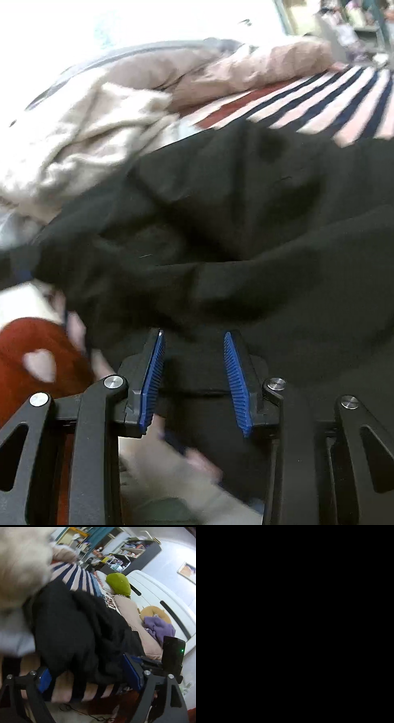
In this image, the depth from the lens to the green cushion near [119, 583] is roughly 95cm.
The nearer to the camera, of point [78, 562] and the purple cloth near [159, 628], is the purple cloth near [159, 628].
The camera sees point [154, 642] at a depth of 53cm.
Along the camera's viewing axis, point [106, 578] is 105cm out.
